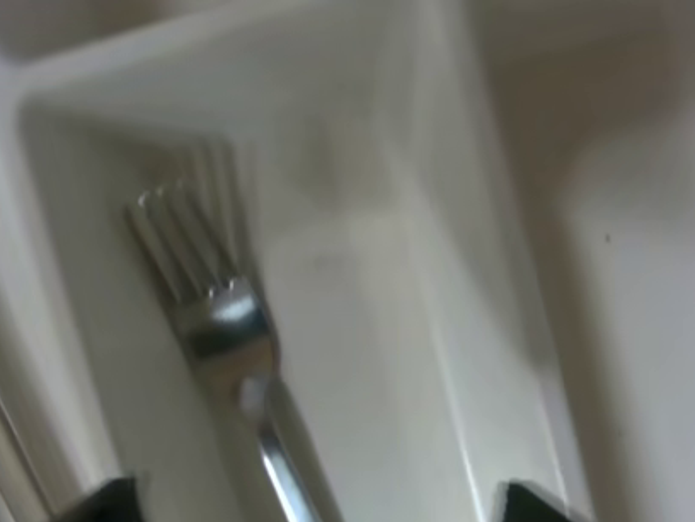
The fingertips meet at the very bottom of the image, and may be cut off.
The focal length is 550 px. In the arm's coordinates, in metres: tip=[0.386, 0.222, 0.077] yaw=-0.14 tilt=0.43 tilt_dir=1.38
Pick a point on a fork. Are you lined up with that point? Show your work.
Fork: pixel (218, 314)
Where the gripper would land: (308, 416)
Gap right in the image: about -0.027 m
Gap up in the image: about 0.032 m
Image right, in the arm's axes = (cos(yaw), sin(yaw)) = (cos(-0.14), sin(-0.14)) = (0.990, -0.140)
Image up, in the arm's axes = (-sin(yaw), cos(yaw)) = (0.140, 0.990)
Move = gap right * image right + gap up * image up = -0.027 * (0.990, -0.140) + 0.032 * (0.140, 0.990) = (-0.022, 0.035) m
Target = tip + move = (0.386, 0.222) + (-0.022, 0.035) = (0.364, 0.257) m
Distance to move = sqrt((-0.022)^2 + 0.035^2) = 0.041 m
Lined up (within 0.02 m)? 0.041 >= 0.02, so no
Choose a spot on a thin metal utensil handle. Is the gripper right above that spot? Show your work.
Thin metal utensil handle: pixel (297, 505)
Where the gripper would land: (308, 416)
Gap right in the image: about -0.003 m
Gap up in the image: about -0.029 m
Image right, in the arm's axes = (cos(yaw), sin(yaw)) = (cos(-0.14), sin(-0.14)) = (0.990, -0.140)
Image up, in the arm's axes = (-sin(yaw), cos(yaw)) = (0.140, 0.990)
Move = gap right * image right + gap up * image up = -0.003 * (0.990, -0.140) + (-0.029) * (0.140, 0.990) = (-0.007, -0.028) m
Target = tip + move = (0.386, 0.222) + (-0.007, -0.028) = (0.379, 0.194) m
Distance to move = sqrt((-0.007)^2 + (-0.028)^2) = 0.029 m
Lined up (within 0.02 m)? 0.029 >= 0.02, so no
